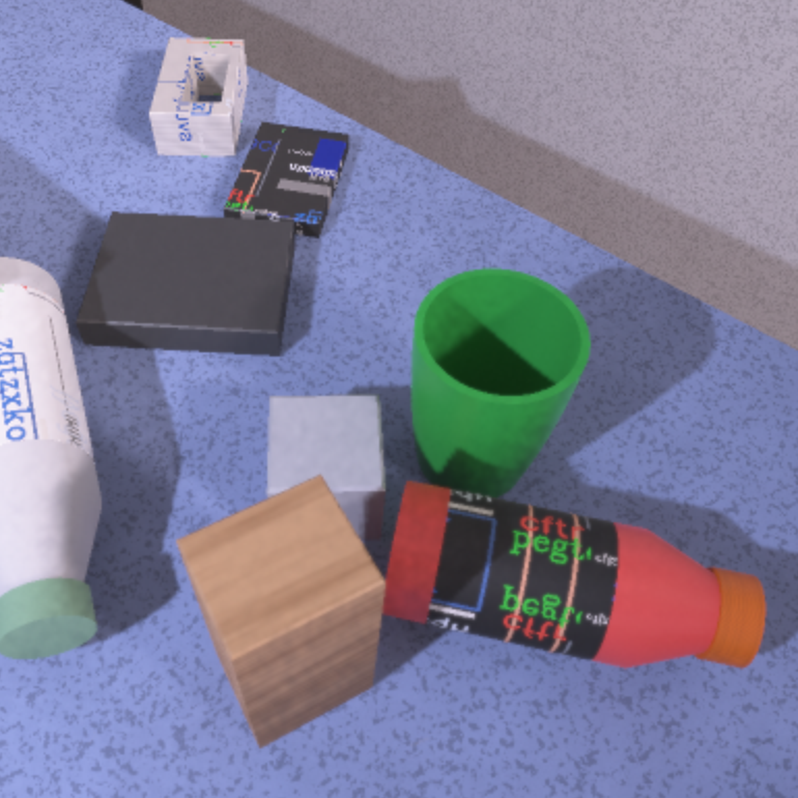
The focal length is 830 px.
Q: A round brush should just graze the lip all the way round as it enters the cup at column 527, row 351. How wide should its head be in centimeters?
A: 5cm
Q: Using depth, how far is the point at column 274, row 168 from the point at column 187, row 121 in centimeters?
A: 5cm
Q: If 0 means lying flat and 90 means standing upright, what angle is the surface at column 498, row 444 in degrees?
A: 86°
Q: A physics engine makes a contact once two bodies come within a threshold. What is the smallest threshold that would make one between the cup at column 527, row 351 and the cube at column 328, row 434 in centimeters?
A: 1cm
